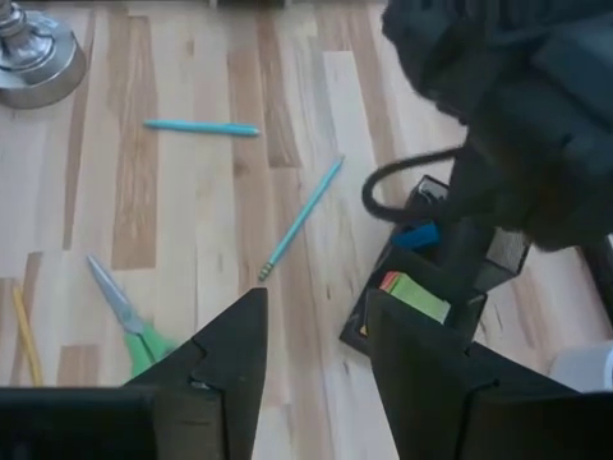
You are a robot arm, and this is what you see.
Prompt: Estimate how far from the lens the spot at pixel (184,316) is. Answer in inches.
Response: ~16.5 in

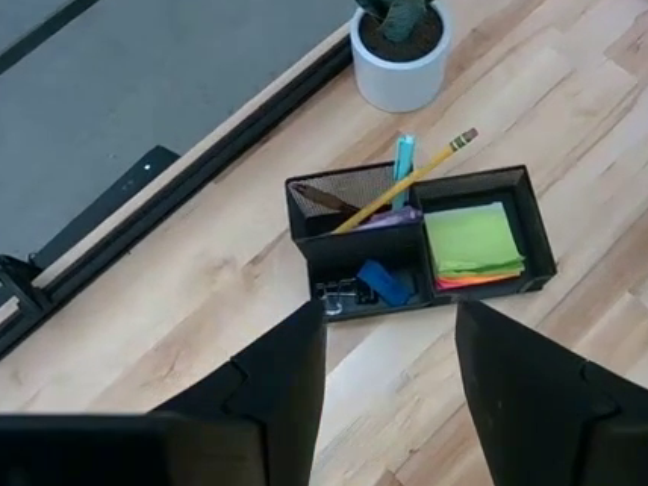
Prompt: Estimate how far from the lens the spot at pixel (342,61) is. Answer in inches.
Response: ~20.9 in

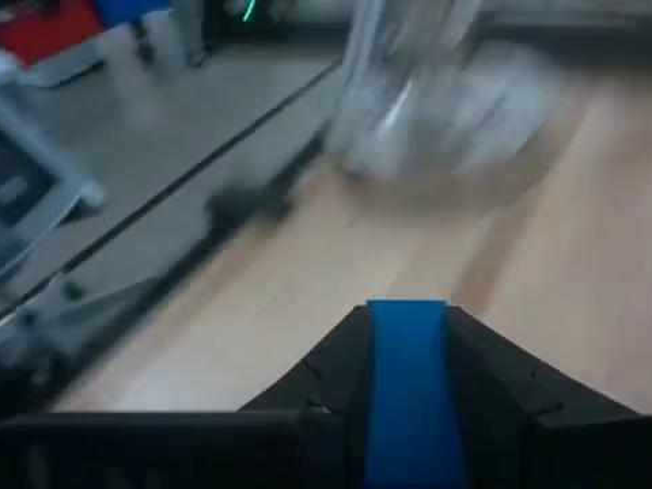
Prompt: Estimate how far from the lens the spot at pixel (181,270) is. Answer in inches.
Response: ~9.9 in

